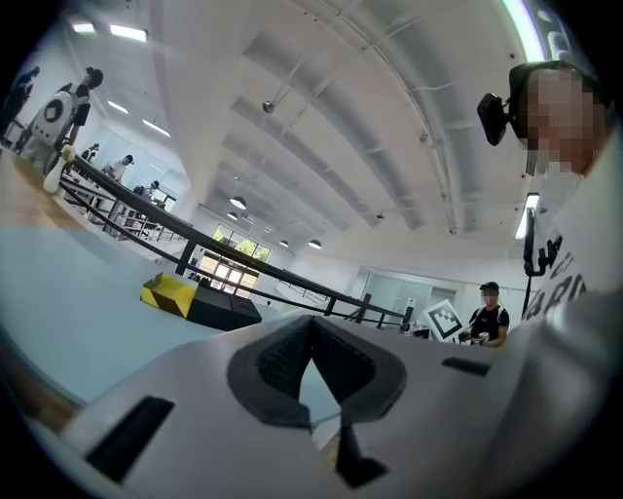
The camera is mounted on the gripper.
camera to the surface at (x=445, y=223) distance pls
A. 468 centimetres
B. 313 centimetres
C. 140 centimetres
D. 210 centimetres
B. 313 centimetres
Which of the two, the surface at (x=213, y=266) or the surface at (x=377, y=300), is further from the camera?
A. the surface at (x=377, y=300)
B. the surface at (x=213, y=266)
B. the surface at (x=213, y=266)
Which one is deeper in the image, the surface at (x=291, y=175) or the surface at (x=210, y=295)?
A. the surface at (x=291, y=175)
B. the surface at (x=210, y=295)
A. the surface at (x=291, y=175)
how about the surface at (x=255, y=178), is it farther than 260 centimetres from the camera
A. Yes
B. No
A. Yes
